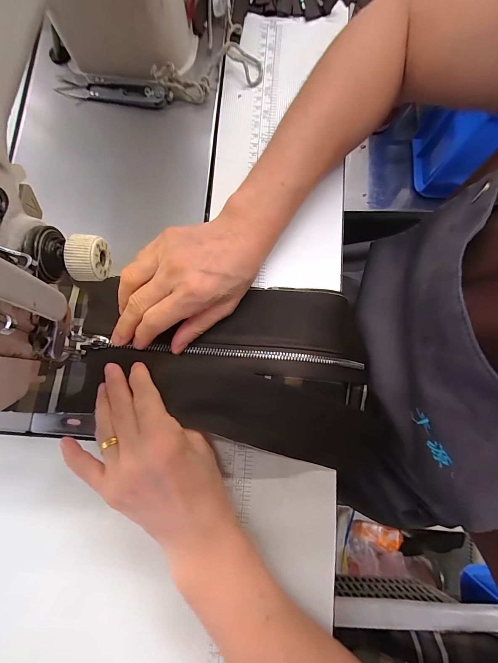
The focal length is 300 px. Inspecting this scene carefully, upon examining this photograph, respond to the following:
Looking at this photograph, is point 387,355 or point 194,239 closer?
point 194,239

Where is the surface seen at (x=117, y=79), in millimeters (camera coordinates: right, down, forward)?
(-122, -234, 282)

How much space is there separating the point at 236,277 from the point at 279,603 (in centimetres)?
21.3

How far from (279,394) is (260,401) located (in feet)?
0.053

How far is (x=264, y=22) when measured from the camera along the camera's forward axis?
30.3 cm

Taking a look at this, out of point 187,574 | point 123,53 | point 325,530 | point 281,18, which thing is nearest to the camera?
point 187,574

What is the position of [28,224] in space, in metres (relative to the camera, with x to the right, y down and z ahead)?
(-0.092, -0.045, 0.127)

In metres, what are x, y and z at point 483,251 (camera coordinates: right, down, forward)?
(0.141, -0.048, 0.182)

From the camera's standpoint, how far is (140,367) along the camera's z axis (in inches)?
9.10

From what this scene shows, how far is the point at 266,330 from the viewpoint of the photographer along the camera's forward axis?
0.246 m

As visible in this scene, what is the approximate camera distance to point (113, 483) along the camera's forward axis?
185 millimetres

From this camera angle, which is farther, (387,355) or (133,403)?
(387,355)

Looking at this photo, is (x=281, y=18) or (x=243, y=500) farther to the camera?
(x=281, y=18)

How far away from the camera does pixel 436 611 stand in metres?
0.322

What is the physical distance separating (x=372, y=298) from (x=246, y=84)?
24.3 centimetres

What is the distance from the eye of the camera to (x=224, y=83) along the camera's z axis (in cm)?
29.6

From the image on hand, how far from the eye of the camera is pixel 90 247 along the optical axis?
125 mm

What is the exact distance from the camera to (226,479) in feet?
0.768

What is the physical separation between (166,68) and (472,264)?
30.3 centimetres

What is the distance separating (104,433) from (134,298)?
0.310ft

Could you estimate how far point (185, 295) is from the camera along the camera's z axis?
20.1cm

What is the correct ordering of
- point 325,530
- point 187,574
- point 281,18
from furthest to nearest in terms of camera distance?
point 281,18 → point 325,530 → point 187,574

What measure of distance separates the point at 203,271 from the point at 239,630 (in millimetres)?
216
